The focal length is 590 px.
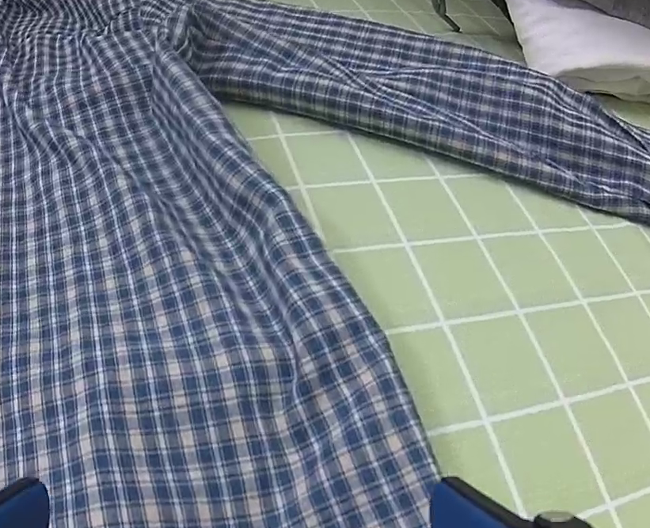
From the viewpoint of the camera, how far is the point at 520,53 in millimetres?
463

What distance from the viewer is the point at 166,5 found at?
0.40 metres

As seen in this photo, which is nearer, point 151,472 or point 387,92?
point 151,472

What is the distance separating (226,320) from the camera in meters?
0.22

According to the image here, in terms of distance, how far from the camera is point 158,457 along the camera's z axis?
0.589ft

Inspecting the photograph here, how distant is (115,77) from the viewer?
320mm

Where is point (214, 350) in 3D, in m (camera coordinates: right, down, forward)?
(-0.039, 0.030, 0.209)

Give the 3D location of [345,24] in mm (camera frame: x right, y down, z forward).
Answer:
(17, -163, 385)

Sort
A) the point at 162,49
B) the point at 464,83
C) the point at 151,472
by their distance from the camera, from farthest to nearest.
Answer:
1. the point at 464,83
2. the point at 162,49
3. the point at 151,472

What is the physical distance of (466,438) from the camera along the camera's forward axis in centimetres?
21.6

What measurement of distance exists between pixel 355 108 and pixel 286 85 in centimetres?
4.0

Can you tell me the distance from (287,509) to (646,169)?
278 mm

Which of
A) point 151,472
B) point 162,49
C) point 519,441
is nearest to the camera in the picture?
point 151,472

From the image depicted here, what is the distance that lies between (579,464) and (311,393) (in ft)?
0.37

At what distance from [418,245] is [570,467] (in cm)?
12.4

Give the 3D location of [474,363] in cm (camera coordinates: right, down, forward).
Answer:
(6.2, 4.0, 24.1)

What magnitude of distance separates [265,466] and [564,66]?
35.6 centimetres

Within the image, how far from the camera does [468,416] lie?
222mm

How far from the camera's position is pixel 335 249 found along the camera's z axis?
10.75 inches

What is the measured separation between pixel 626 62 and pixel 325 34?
0.743 ft

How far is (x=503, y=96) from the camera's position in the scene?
0.35 metres

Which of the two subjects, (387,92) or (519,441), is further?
(387,92)

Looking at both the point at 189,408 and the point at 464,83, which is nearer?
the point at 189,408
